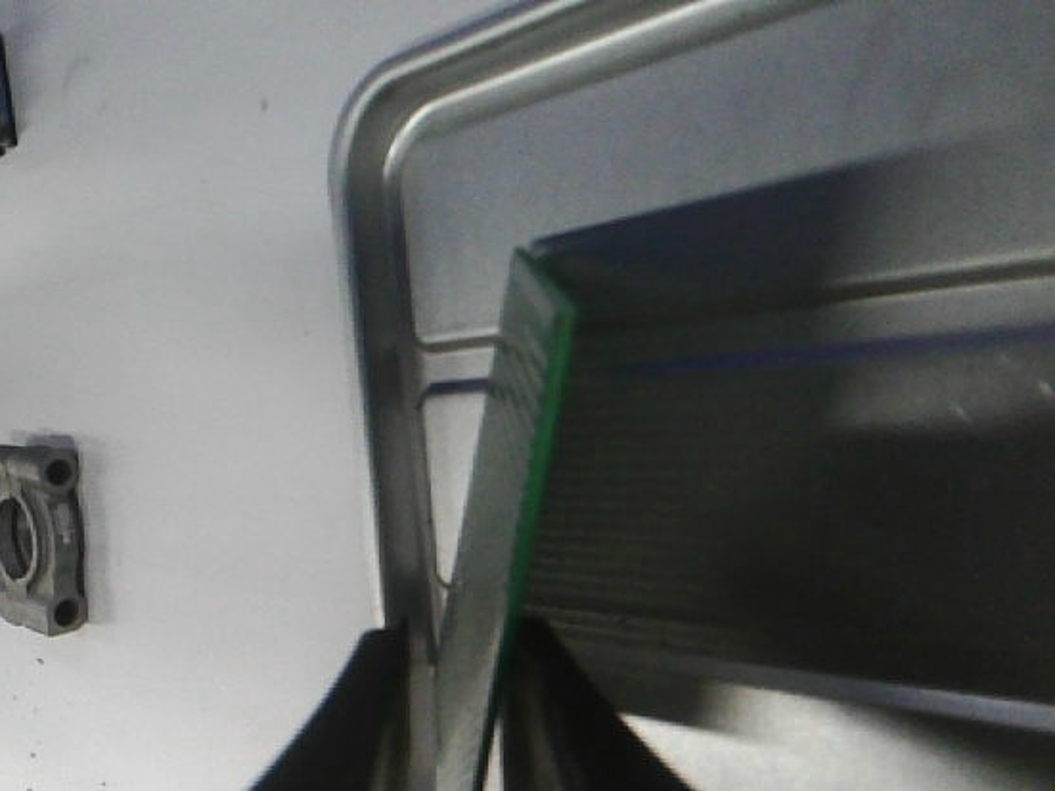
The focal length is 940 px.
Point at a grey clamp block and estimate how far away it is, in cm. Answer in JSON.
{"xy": [35, 508], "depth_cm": 26.9}
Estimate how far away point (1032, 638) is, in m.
0.11
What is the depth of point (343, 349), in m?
0.19
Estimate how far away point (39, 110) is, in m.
0.26
